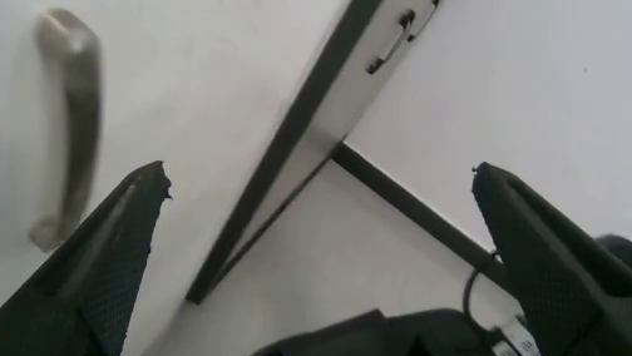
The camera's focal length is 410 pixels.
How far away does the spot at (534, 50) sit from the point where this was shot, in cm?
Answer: 104.6 cm.
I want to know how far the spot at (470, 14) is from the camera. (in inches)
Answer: 40.5 in.
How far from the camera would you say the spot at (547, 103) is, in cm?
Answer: 109.5 cm.
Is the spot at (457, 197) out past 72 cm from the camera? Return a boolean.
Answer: True
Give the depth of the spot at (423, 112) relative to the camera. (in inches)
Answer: 44.9 in.
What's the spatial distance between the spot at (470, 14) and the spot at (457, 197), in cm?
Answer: 48.2 cm.
